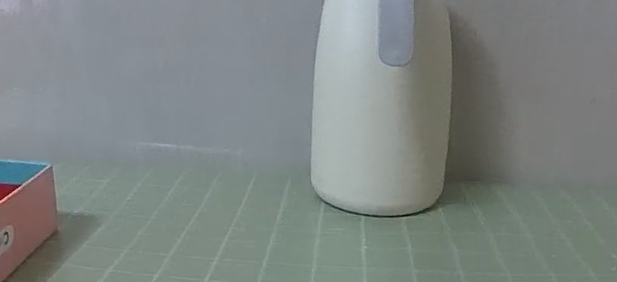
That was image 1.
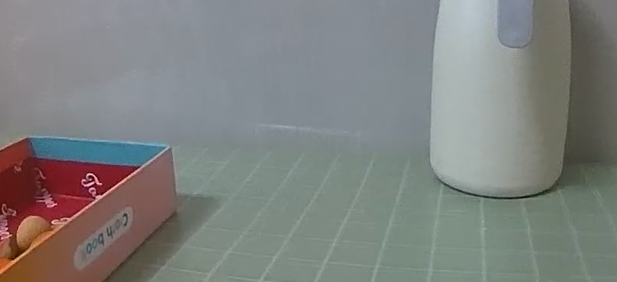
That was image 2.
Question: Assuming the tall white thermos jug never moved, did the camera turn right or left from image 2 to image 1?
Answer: Right

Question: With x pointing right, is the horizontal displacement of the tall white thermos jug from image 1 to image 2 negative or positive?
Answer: Positive

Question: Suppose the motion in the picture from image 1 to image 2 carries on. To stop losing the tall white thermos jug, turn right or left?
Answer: Right

